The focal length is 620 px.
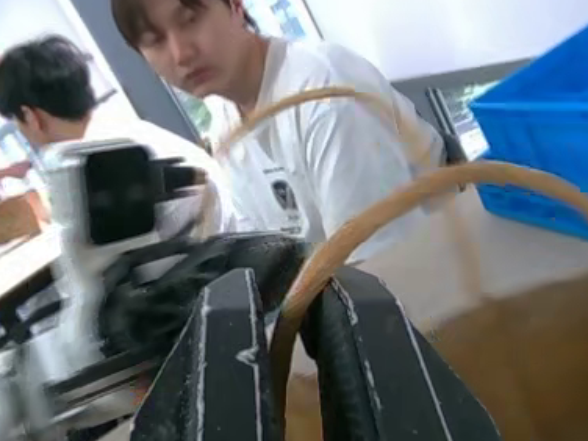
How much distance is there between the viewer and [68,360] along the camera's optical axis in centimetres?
27.0

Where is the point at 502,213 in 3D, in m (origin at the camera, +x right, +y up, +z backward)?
(0.202, 0.007, -0.627)

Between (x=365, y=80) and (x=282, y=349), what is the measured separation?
0.856 metres

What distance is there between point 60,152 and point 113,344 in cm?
8.9

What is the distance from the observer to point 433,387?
7.0 centimetres

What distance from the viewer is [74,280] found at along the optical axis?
267 mm

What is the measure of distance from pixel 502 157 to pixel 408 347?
59.9cm

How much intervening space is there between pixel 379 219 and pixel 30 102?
4.006ft

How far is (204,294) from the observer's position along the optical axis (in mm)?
86

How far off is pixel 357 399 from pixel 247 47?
904 millimetres

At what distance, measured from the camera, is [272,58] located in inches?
37.06

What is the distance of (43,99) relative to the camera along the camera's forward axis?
1.190 m

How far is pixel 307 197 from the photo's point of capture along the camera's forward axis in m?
0.973

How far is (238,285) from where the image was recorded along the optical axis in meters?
0.088

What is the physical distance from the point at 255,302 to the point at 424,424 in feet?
0.090

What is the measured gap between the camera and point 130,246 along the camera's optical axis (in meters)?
0.274

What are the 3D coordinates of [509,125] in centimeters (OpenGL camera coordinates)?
(20.2, 9.0, -61.1)

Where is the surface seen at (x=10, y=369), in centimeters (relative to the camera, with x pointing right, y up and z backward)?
(-14.6, -7.7, -30.2)
